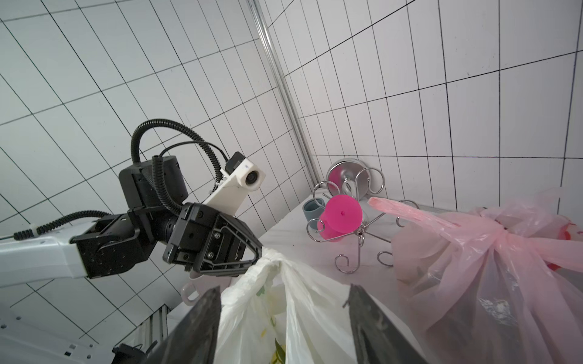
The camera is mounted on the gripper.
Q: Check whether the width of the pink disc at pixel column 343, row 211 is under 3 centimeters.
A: nope
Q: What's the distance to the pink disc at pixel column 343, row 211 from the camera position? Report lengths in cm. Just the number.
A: 42.7
